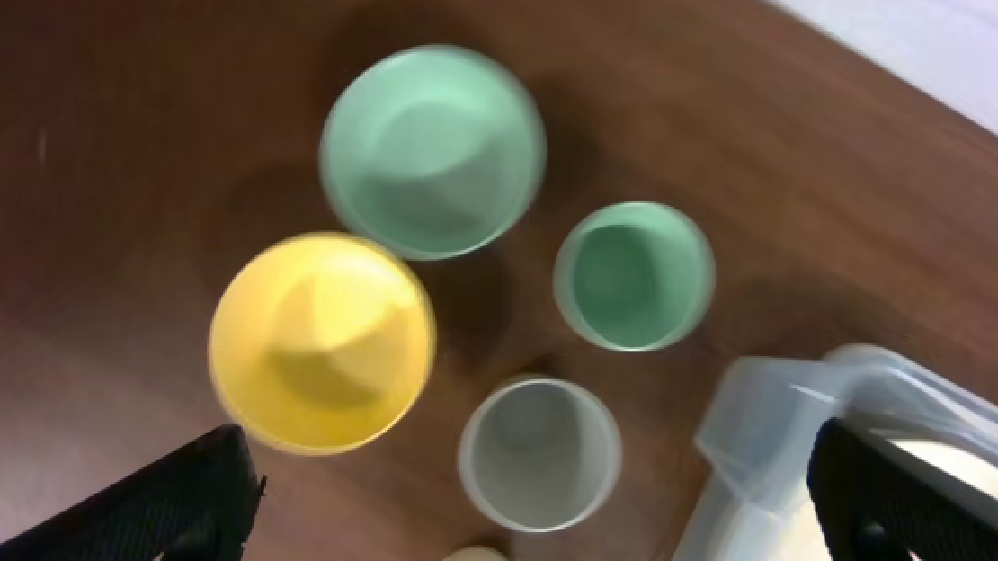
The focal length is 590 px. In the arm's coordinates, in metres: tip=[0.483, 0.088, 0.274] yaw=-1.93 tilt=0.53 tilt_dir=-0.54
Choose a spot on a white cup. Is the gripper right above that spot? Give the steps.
White cup: at (540, 450)
Going straight down, the gripper lands at: (491, 329)
Gap right in the picture: about 0.032 m
Gap up in the picture: about -0.077 m
Picture right, in the arm's axes = (cos(yaw), sin(yaw)) = (cos(-1.93), sin(-1.93)) = (-0.352, -0.936)
Picture up, in the arm's axes = (-sin(yaw), cos(yaw)) = (0.936, -0.352)
Move = gap right * picture right + gap up * picture up = 0.032 * (-0.352, -0.936) + (-0.077) * (0.936, -0.352) = (-0.083, -0.003) m
Goal = tip + move = (0.483, 0.088) + (-0.083, -0.003) = (0.400, 0.085) m
Length of the move = sqrt((-0.083)^2 + (-0.003)^2) = 0.083 m
Lined up (within 0.02 m)? 0.083 >= 0.02, so no
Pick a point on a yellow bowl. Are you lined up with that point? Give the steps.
Yellow bowl: at (324, 317)
Going straight down, the gripper lands at: (491, 329)
Gap right in the picture: about -0.104 m
Gap up in the picture: about 0.008 m
Picture right, in the arm's axes = (cos(yaw), sin(yaw)) = (cos(-1.93), sin(-1.93)) = (-0.352, -0.936)
Picture up, in the arm's axes = (-sin(yaw), cos(yaw)) = (0.936, -0.352)
Move = gap right * picture right + gap up * picture up = -0.104 * (-0.352, -0.936) + 0.008 * (0.936, -0.352) = (0.044, 0.095) m
Goal = tip + move = (0.483, 0.088) + (0.044, 0.095) = (0.527, 0.183) m
Length of the move = sqrt(0.044^2 + 0.095^2) = 0.105 m
Lined up (within 0.02 m)? 0.105 >= 0.02, so no
